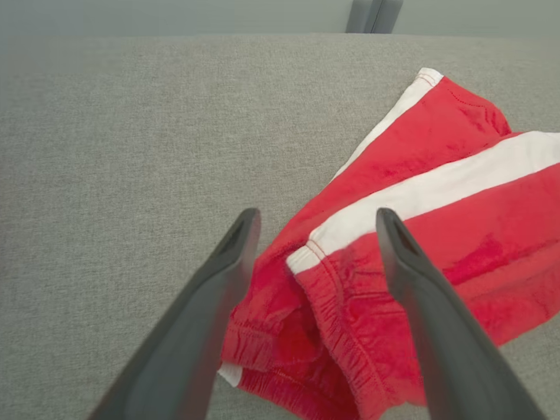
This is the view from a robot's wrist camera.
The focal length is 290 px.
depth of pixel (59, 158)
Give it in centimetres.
Its depth is about 23.3 cm.
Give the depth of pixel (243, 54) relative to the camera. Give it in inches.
I'd estimate 11.6 in.
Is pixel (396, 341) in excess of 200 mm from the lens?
No
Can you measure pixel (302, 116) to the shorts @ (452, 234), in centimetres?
16.0 cm or so.
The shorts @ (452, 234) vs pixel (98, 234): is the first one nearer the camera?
Yes
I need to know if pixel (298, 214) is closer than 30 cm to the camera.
Yes
